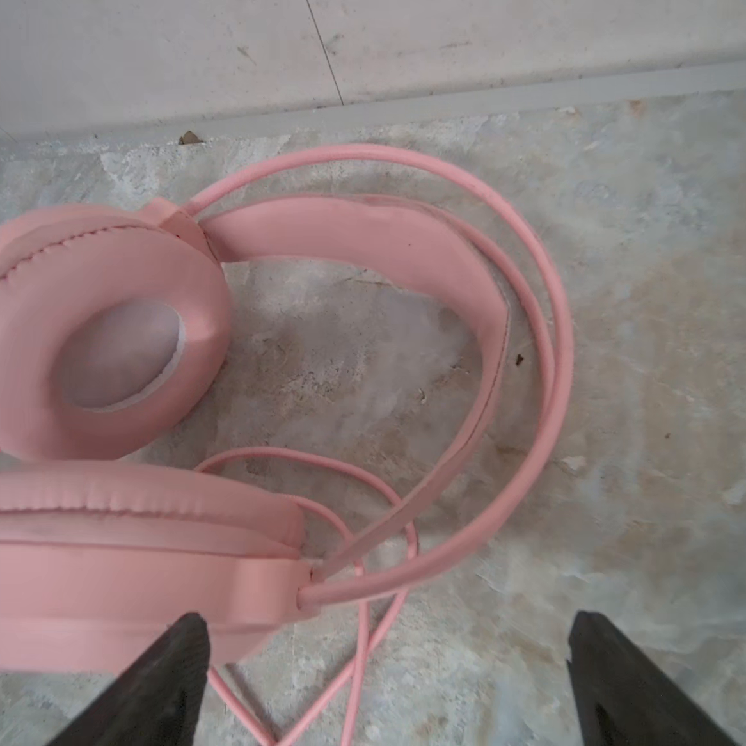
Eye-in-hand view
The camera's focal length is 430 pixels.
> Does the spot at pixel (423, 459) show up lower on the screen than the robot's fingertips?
No.
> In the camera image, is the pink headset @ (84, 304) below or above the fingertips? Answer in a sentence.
In the camera image, the pink headset @ (84, 304) is above the fingertips.
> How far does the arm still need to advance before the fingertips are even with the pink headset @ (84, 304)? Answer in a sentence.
For the fingertips to be even with the pink headset @ (84, 304), the arm must advance 8.7 cm.
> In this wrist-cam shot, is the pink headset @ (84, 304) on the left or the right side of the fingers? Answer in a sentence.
To center on the pink headset @ (84, 304), the arm must translate left.
